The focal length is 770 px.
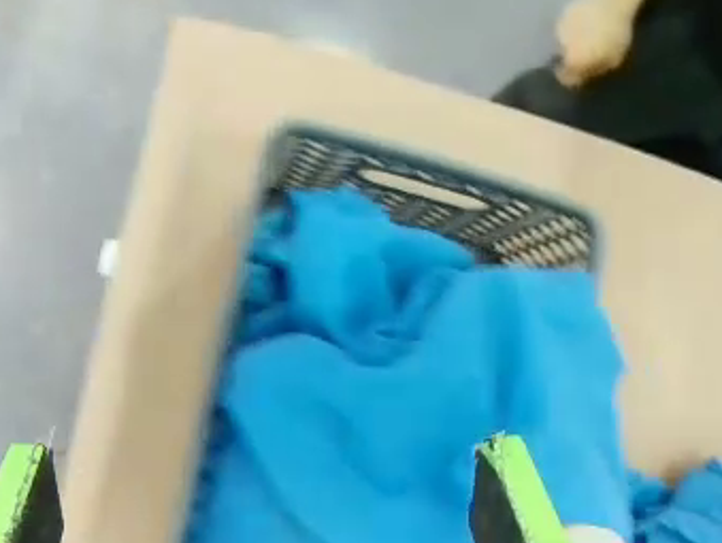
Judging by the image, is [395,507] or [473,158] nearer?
[395,507]

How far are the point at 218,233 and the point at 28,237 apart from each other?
2.958 feet

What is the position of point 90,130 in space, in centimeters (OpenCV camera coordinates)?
(-49.1, -25.5, 133.4)

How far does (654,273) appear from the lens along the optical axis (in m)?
0.634

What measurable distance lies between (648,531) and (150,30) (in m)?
1.230

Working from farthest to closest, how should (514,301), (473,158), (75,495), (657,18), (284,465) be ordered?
(657,18) > (473,158) > (75,495) > (514,301) > (284,465)

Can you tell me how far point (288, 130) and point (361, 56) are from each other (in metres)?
1.153

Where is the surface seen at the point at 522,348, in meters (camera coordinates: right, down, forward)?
(0.075, 0.036, 0.352)

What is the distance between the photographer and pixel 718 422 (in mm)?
644

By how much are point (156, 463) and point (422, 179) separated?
0.256m

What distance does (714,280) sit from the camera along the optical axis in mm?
655

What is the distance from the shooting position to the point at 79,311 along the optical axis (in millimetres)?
1295

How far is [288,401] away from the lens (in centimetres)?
32.6

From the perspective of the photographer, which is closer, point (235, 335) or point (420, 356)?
point (420, 356)

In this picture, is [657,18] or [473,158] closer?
[473,158]

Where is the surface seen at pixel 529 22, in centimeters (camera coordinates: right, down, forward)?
(38.9, -54.7, 164.8)

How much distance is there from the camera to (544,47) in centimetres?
165.1

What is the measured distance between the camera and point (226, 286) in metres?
0.524

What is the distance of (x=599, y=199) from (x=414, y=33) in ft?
3.393

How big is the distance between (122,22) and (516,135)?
102.8 cm

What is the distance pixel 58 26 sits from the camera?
1336mm

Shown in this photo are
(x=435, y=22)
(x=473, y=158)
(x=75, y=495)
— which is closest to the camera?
(x=75, y=495)

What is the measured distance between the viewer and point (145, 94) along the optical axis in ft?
4.496
